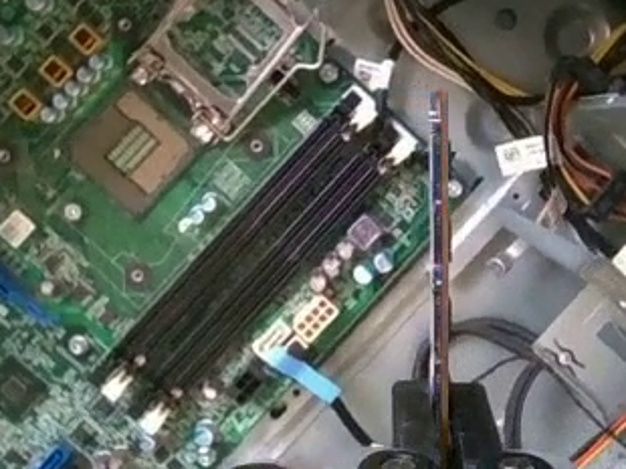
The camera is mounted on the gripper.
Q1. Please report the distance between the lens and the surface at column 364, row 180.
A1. It's about 0.335 m away.

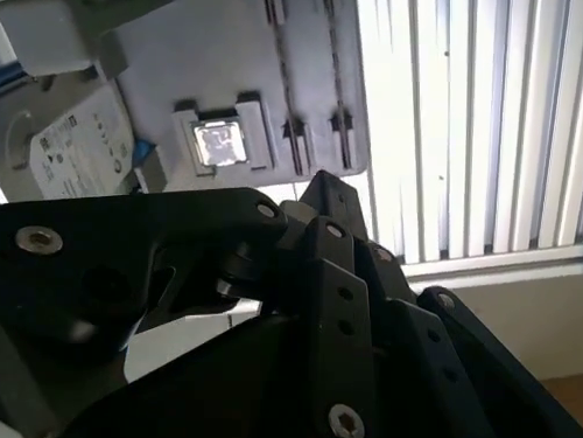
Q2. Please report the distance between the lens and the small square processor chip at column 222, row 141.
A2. It's about 0.339 m away.

